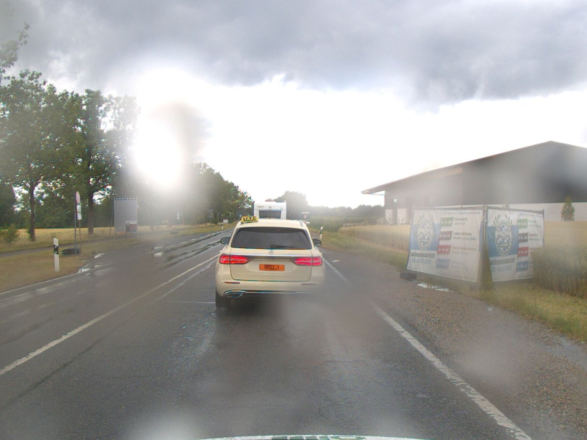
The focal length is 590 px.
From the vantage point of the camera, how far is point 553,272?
14.8 m

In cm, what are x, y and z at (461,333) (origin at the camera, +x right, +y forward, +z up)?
(236, 837, -153)

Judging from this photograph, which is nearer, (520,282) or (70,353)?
(70,353)

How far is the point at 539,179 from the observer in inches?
3029

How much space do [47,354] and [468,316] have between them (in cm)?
673

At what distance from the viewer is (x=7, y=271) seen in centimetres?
1994

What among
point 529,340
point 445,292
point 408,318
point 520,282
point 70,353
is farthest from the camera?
point 520,282

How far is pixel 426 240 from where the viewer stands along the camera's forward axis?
1635 centimetres

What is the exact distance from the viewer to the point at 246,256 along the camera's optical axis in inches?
352

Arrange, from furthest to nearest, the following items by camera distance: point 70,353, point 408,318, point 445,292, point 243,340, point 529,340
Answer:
point 445,292 > point 408,318 > point 529,340 > point 243,340 > point 70,353

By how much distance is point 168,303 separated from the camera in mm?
10517

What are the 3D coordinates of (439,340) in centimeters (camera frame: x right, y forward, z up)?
(193, 785, -152)

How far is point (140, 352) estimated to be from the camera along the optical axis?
6763 millimetres

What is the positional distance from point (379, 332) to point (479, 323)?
8.06 feet

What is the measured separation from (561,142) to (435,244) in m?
67.9

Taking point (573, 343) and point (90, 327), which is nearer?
point (573, 343)

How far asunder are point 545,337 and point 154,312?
588 centimetres

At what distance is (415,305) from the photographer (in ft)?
36.2

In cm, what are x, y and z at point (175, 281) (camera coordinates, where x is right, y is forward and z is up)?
(-287, 1443, -142)

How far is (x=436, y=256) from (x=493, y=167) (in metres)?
65.3

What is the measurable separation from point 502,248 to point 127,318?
9.22m

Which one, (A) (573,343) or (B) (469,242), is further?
(B) (469,242)

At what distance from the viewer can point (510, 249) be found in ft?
47.6
